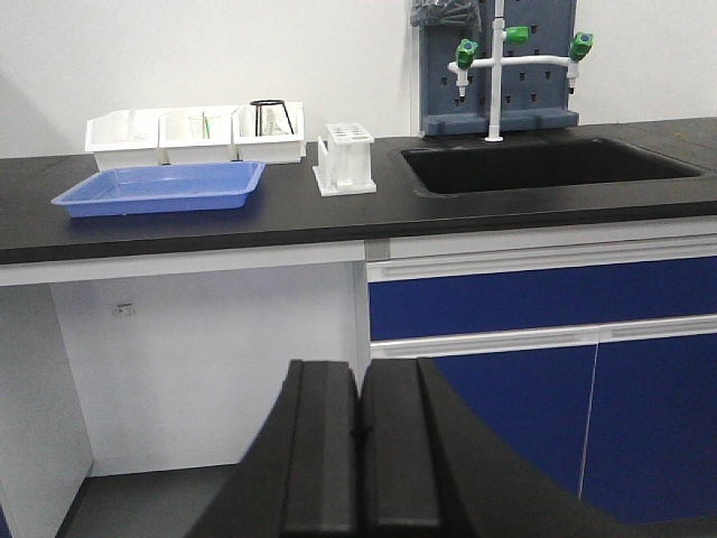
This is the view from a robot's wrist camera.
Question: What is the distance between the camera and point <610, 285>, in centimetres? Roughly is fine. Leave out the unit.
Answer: 91

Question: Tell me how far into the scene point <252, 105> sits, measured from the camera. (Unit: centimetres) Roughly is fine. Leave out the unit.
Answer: 128

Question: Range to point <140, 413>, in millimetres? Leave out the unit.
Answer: 1346

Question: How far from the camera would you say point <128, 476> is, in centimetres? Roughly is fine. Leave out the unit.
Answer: 138

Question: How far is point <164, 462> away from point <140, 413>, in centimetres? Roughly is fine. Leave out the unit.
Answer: 16

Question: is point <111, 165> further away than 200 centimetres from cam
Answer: No.

